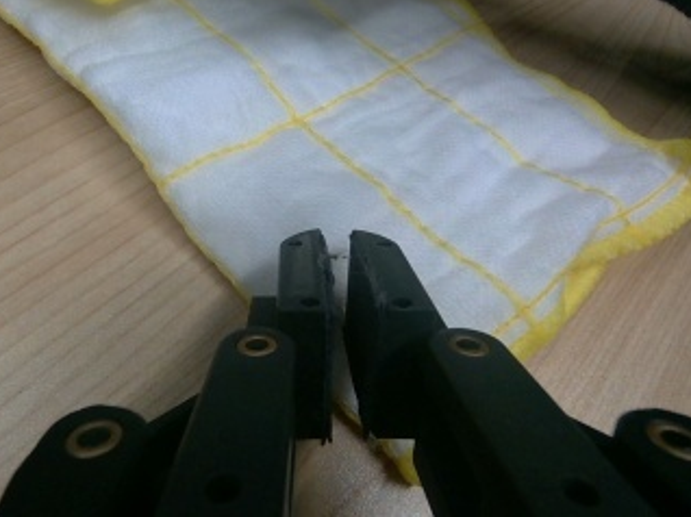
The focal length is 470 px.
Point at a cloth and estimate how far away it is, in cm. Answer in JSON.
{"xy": [340, 114], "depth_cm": 14.3}
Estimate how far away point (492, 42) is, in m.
0.180
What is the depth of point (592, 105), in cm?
16.7
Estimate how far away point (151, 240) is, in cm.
12.1
